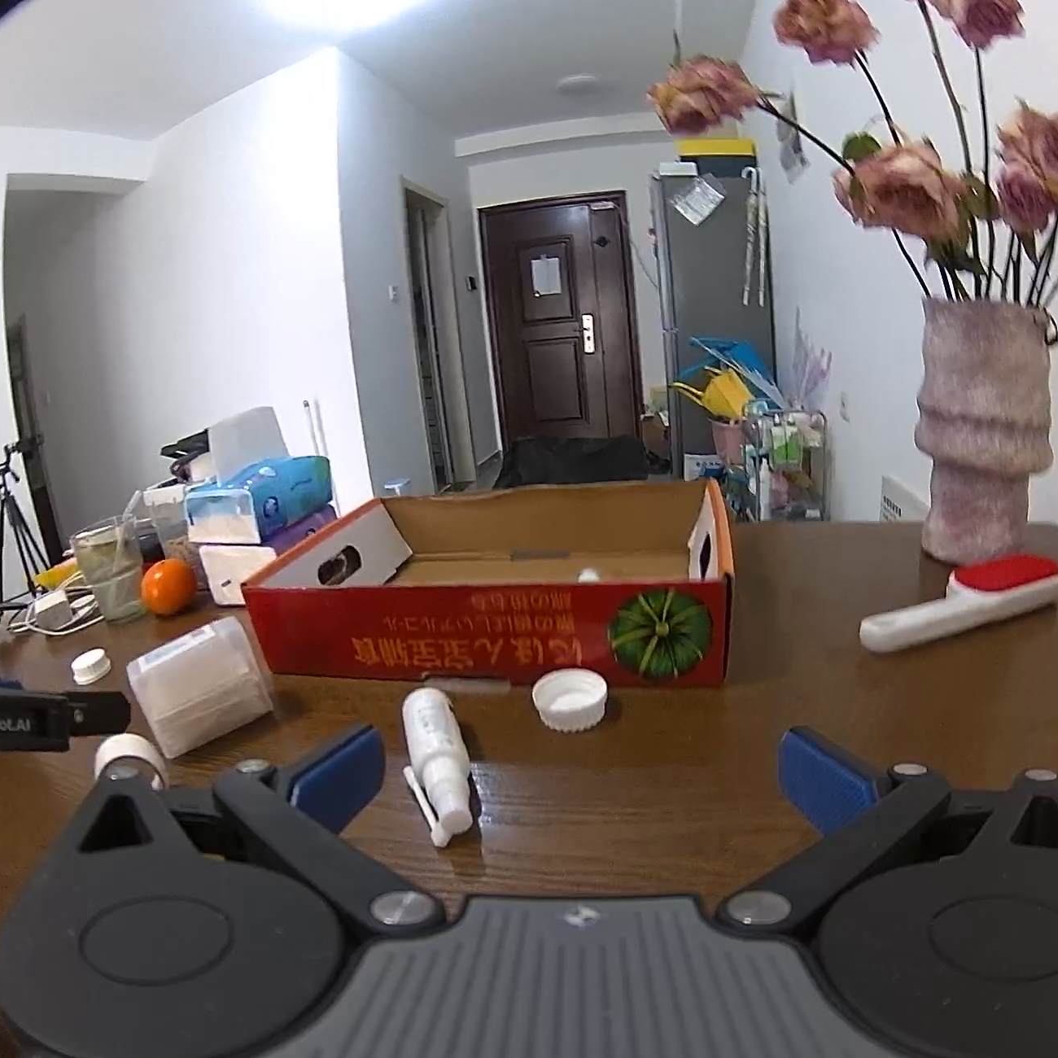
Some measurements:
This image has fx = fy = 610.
For the cap, the width is 43 mm.
Between the spray bottle and the box, the object deeper in the scene is the box.
As far as I can tell, the cap is 335 mm from the camera.
